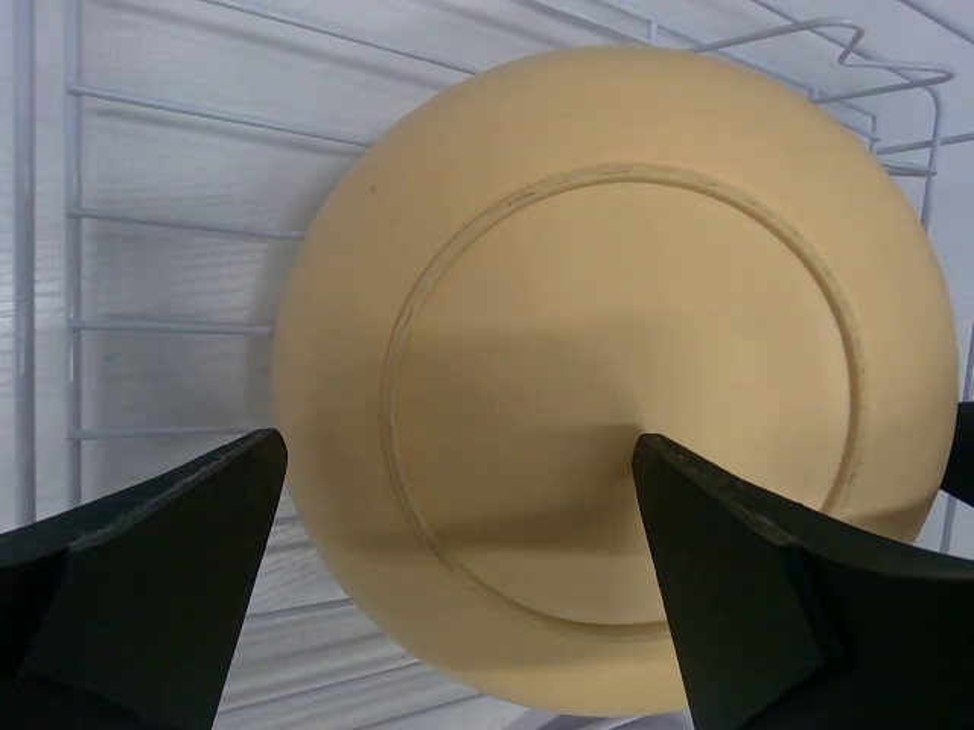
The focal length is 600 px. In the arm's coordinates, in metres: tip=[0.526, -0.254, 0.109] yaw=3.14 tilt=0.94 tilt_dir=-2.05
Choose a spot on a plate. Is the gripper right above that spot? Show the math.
Plate: pixel (603, 247)
Going straight down, the gripper lands at: (458, 442)
Error right in the picture ≈ 0.027 m
Error up in the picture ≈ 0.048 m
Picture right, in the arm's axes = (cos(yaw), sin(yaw)) = (cos(3.14), sin(3.14)) = (-1.000, 0.002)
Picture up, in the arm's axes = (-sin(yaw), cos(yaw)) = (-0.002, -1.000)
Move = error right × picture right + error up × picture up = 0.027 × (-1.000, 0.002) + 0.048 × (-0.002, -1.000) = (-0.027, -0.048) m
Target = tip + move = (0.526, -0.254) + (-0.027, -0.048) = (0.499, -0.302) m
Length of the move = √((-0.027)² + (-0.048)²) = 0.055 m
Lined up (within 0.02 m)? 0.055 ≥ 0.02, so no
